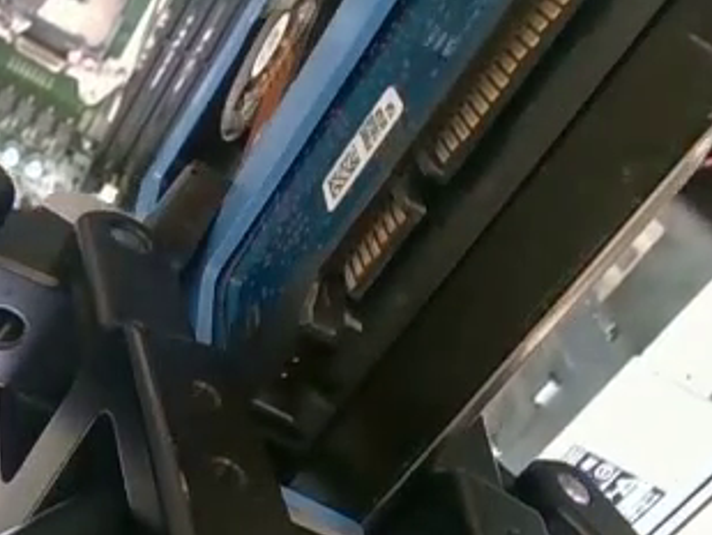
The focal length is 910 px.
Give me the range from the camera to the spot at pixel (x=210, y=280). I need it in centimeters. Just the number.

12

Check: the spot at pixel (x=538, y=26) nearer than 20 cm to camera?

yep

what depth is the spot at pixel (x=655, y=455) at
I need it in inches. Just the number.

15

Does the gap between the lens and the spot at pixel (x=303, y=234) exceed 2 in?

yep

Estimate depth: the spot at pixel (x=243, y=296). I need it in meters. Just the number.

0.12

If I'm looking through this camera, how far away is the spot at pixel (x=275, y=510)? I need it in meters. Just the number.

0.08

